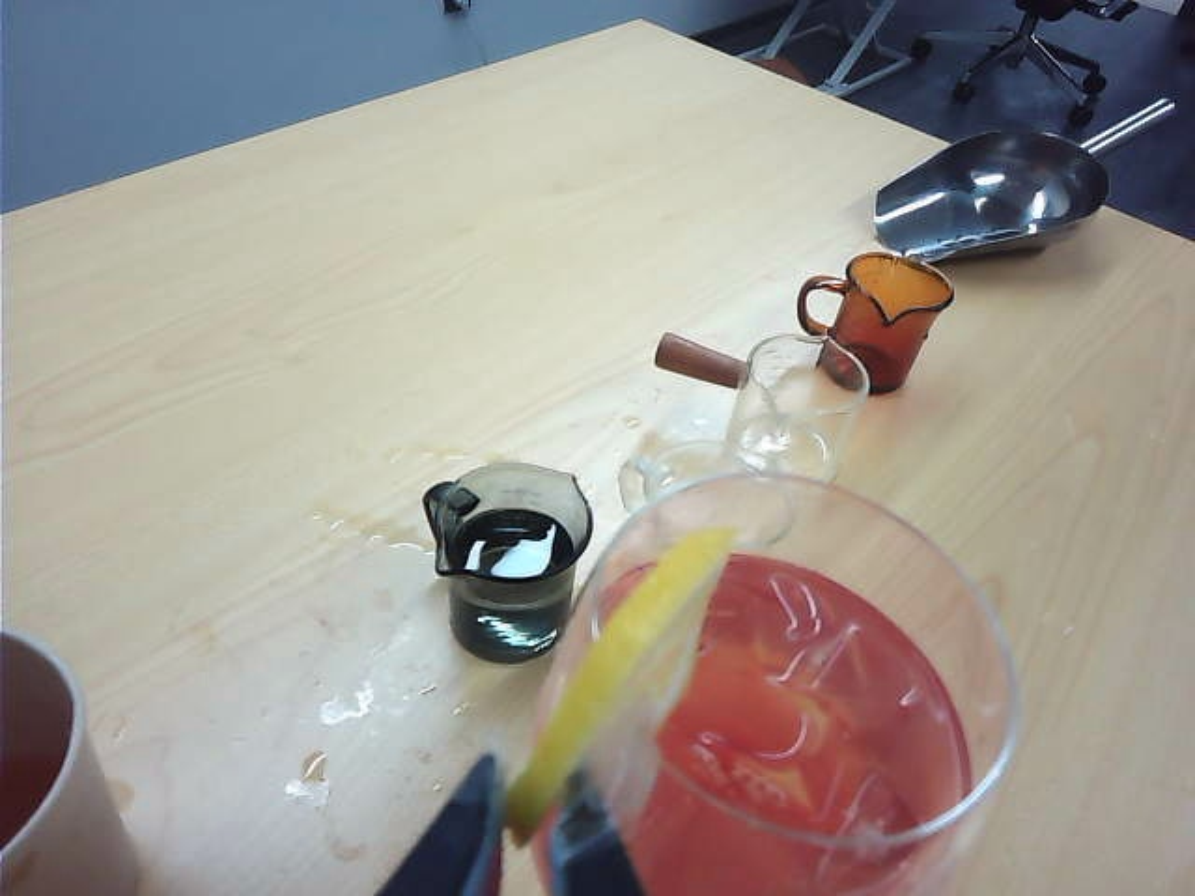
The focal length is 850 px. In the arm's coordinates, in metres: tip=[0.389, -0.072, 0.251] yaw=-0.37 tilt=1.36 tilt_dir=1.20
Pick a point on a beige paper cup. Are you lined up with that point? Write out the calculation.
Beige paper cup: pixel (64, 840)
Going straight down, the gripper lands at: (530, 789)
Offset right in the picture ≈ -0.126 m
Offset up in the picture ≈ 0.046 m (measured in the arm's xy plane; from this camera angle, the point appears below the landing spot)
Picture right, in the arm's axes = (cos(yaw), sin(yaw)) = (cos(-0.37), sin(-0.37)) = (0.932, -0.362)
Picture up, in the arm's axes = (-sin(yaw), cos(yaw)) = (0.362, 0.932)
Move = offset right * picture right + offset up * picture up = -0.126 * (0.932, -0.362) + 0.046 * (0.362, 0.932) = (-0.101, 0.088) m
Goal = tip + move = (0.389, -0.072) + (-0.101, 0.088) = (0.288, 0.016) m
Distance to move = sqrt((-0.101)^2 + 0.088^2) = 0.134 m
Lined up (within 0.02 m)? 0.134 >= 0.02, so no
